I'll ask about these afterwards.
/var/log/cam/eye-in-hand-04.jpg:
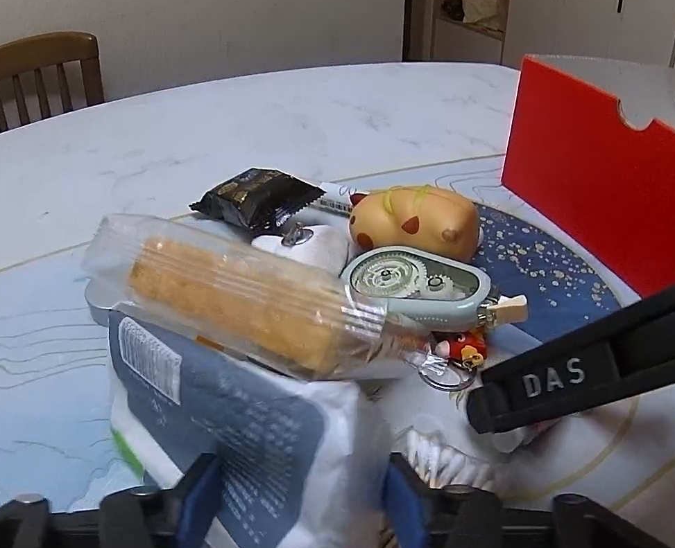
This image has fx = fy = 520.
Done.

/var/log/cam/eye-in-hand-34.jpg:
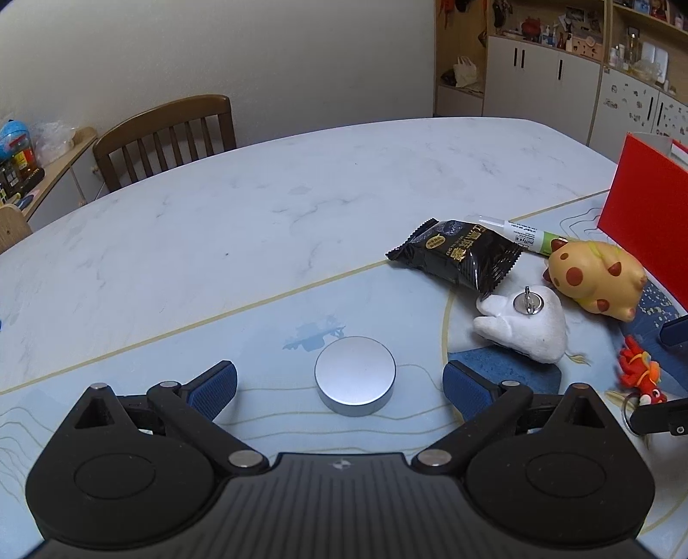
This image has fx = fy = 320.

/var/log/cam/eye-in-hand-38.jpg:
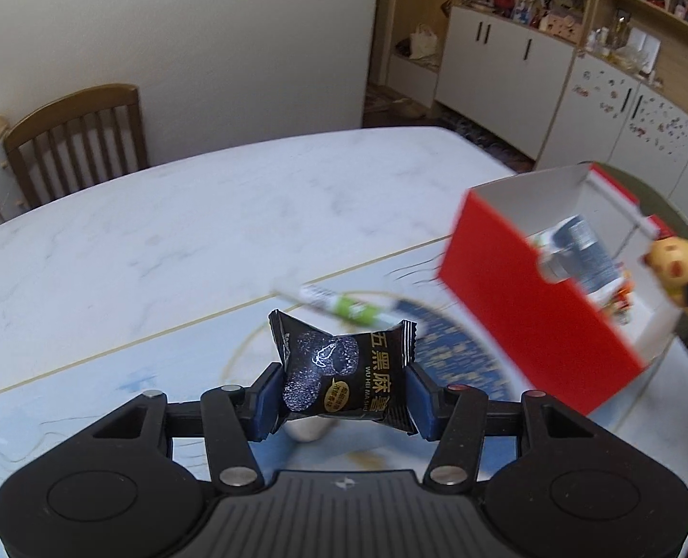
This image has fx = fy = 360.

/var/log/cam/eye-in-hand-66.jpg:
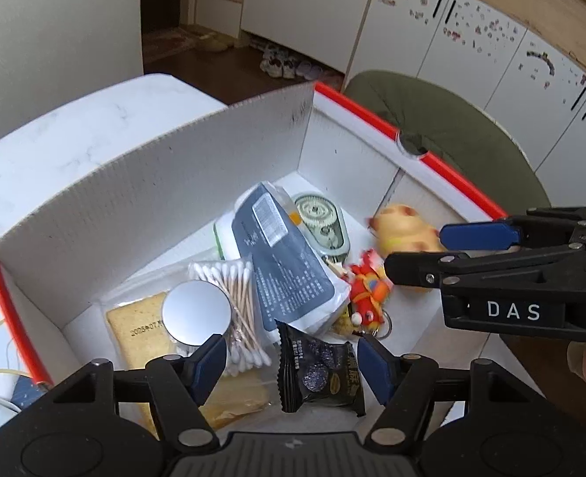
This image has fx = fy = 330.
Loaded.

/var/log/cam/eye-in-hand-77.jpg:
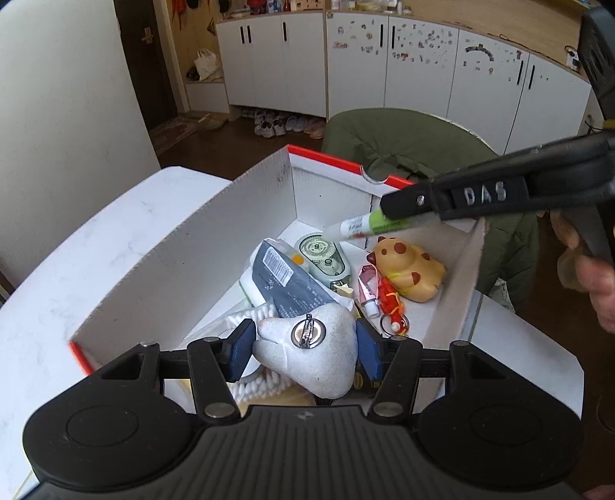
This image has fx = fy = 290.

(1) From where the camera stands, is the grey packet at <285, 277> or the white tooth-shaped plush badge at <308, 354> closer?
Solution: white tooth-shaped plush badge
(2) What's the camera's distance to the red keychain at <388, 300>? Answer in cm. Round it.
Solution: 25
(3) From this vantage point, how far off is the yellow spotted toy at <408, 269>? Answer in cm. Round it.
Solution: 25
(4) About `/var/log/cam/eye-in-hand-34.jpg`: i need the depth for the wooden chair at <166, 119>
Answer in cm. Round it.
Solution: 76
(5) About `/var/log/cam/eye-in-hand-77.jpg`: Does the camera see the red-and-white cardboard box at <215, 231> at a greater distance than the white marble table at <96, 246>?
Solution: no
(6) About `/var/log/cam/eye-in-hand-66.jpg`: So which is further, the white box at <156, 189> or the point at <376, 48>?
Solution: point at <376, 48>
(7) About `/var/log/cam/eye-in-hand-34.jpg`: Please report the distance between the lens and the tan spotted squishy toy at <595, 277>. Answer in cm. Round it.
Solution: 15
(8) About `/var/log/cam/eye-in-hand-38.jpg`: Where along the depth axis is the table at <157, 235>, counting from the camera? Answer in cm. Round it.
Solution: 37
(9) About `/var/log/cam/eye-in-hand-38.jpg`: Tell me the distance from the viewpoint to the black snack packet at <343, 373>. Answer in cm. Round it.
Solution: 14
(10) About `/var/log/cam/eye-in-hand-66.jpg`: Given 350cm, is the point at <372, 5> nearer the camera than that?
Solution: yes
